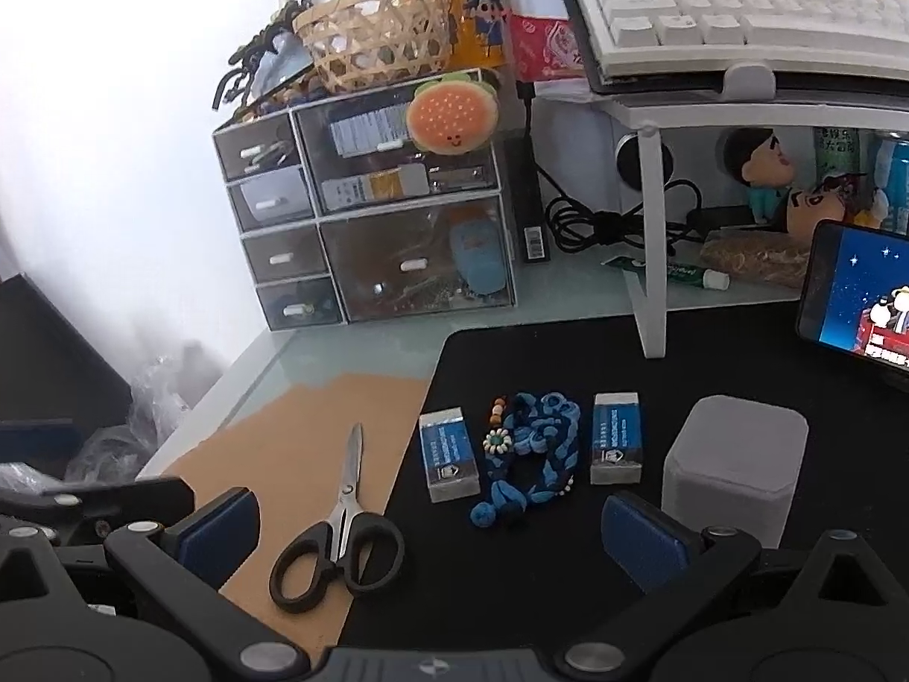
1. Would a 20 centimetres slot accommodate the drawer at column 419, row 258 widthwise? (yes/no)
Yes.
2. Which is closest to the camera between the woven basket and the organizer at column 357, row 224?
woven basket
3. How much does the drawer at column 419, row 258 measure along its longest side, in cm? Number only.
14.1
